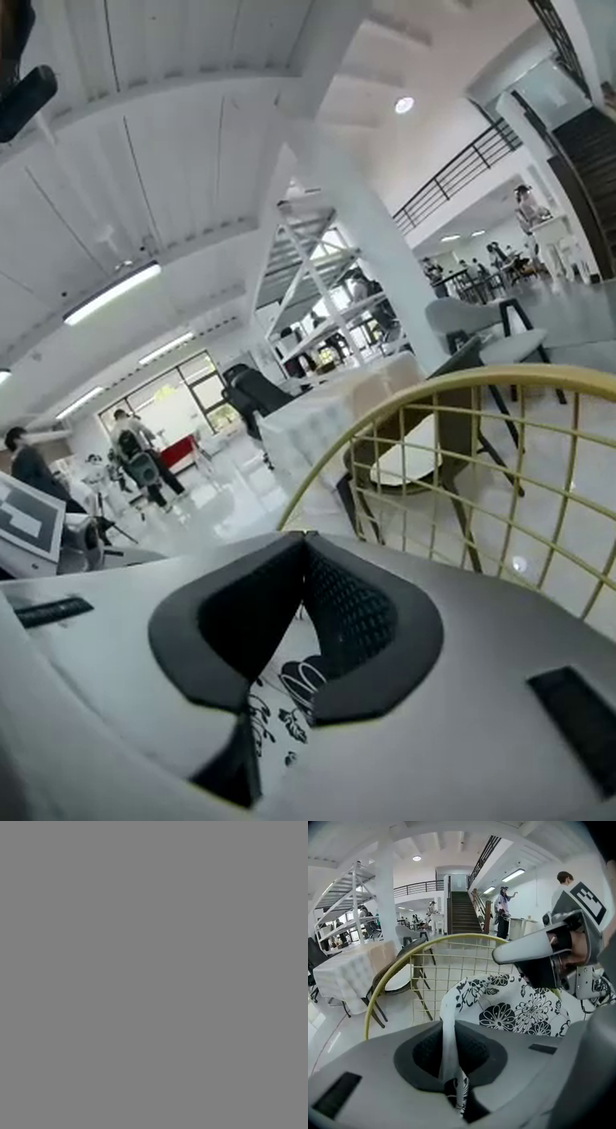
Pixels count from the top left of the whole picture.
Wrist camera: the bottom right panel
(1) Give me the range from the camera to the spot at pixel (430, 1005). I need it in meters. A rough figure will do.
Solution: 0.85
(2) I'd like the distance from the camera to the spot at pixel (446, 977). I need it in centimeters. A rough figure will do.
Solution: 130
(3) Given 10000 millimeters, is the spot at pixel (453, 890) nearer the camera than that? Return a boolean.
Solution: True
